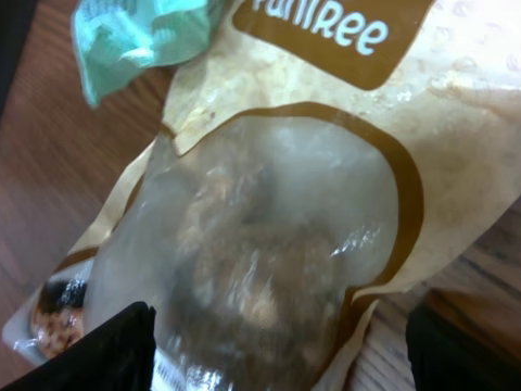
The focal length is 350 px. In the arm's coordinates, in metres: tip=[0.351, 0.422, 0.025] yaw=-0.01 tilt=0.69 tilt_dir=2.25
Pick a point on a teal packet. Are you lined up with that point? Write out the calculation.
Teal packet: at (135, 36)
Going straight down, the gripper lands at: (292, 321)
Offset right in the image ≈ -0.046 m
Offset up in the image ≈ 0.085 m
Image right, in the arm's axes = (cos(yaw), sin(yaw)) = (cos(-0.01), sin(-0.01)) = (1.000, -0.010)
Image up, in the arm's axes = (-sin(yaw), cos(yaw)) = (0.010, 1.000)
Move = offset right · image right + offset up · image up = -0.046 · (1.000, -0.010) + 0.085 · (0.010, 1.000) = (-0.045, 0.085) m
Goal = tip + move = (0.351, 0.422) + (-0.045, 0.085) = (0.306, 0.507) m
Distance to move = √((-0.045)² + 0.085²) = 0.096 m
Lined up (within 0.02 m)? 0.096 ≥ 0.02, so no
